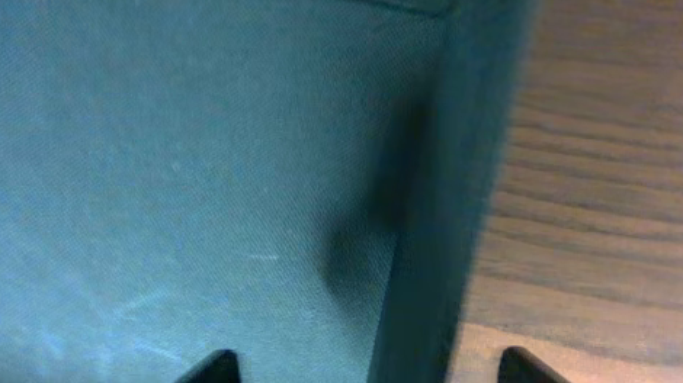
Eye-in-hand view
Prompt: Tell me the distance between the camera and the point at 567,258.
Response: ~0.131 meters

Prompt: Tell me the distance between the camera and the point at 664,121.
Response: ~0.129 meters

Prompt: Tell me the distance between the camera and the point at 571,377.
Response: ~0.132 meters

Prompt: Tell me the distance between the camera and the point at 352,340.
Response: ~0.134 meters

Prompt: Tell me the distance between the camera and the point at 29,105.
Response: ~0.135 meters

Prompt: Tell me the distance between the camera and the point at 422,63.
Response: ~0.130 meters

